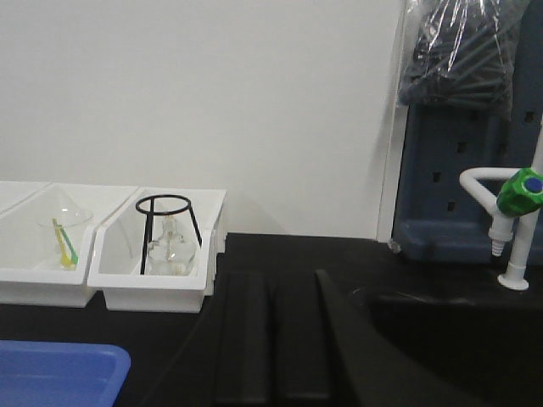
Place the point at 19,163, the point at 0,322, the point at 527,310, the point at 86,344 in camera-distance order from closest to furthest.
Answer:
the point at 86,344 < the point at 0,322 < the point at 527,310 < the point at 19,163

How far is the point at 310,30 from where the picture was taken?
0.708 m

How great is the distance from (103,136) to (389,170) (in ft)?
1.742

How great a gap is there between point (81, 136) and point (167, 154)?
16.2cm

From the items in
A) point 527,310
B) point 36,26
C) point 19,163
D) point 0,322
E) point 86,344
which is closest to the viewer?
point 86,344

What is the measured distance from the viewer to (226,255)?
0.745 metres

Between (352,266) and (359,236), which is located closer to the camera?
(352,266)

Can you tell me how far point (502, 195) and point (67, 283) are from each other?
535 mm

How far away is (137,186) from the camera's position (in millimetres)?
811

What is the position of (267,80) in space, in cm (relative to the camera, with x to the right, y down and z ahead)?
(-0.7, -19.6, 73.7)

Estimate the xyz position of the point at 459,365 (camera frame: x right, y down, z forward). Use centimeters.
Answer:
(28.8, 26.6, 65.2)

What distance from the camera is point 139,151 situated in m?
0.788

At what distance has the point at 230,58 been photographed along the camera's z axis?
727 mm

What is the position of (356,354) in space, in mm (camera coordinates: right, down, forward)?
(15, 30, 77)

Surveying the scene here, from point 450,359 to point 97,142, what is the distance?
0.703 m

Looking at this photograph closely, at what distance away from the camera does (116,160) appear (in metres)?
0.796

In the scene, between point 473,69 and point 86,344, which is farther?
point 473,69

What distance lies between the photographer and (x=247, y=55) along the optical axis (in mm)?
725

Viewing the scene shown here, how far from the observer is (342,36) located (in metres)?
0.710

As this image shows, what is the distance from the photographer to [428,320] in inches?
24.63

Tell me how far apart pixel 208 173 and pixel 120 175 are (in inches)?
6.67

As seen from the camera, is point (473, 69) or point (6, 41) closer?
point (473, 69)

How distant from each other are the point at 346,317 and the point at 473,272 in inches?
27.66
